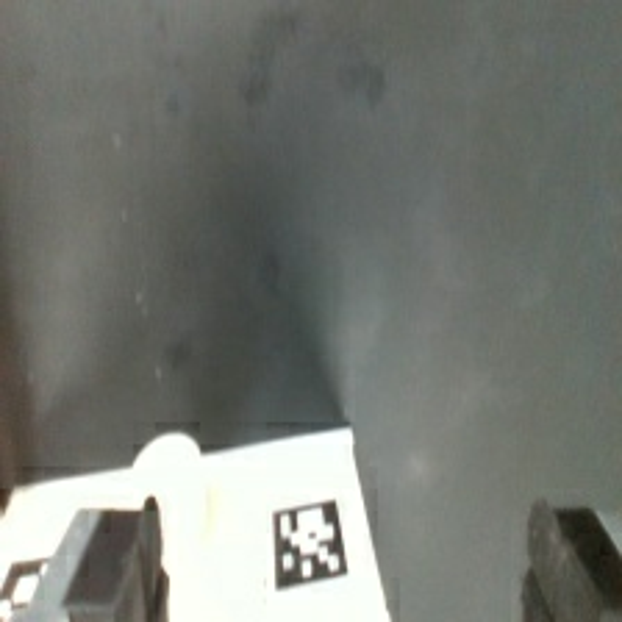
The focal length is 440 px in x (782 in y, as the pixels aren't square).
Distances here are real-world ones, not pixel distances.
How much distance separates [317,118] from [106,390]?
0.084 metres

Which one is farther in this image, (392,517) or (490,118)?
(392,517)

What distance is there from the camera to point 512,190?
0.146 m

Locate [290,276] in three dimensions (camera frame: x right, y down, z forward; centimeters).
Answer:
(-0.8, -0.5, 14.2)

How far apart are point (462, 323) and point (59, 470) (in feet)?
0.458

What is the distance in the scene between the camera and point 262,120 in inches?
5.14

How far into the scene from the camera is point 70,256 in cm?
13.2

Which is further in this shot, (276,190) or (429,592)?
(429,592)

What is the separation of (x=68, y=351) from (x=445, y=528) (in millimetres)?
140

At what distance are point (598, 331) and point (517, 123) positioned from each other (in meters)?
0.059

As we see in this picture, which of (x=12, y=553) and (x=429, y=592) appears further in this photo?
(x=429, y=592)

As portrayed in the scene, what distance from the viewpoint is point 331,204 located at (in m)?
0.139

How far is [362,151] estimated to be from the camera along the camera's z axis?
136 mm

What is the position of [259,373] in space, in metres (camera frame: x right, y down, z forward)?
(-0.019, 0.013, 0.148)

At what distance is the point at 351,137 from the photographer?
0.135 m

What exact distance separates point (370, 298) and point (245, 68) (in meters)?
0.058

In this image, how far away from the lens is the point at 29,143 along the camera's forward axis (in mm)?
124

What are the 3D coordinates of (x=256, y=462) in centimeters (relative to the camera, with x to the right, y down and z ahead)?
(-2.0, 3.0, 14.9)

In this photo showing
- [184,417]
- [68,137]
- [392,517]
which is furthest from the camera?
[392,517]

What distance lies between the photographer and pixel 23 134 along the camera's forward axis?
12.3 centimetres

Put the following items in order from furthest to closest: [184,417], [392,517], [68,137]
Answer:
[392,517] → [184,417] → [68,137]

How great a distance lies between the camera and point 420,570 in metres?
0.176

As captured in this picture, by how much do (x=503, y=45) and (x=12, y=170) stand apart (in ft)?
0.479
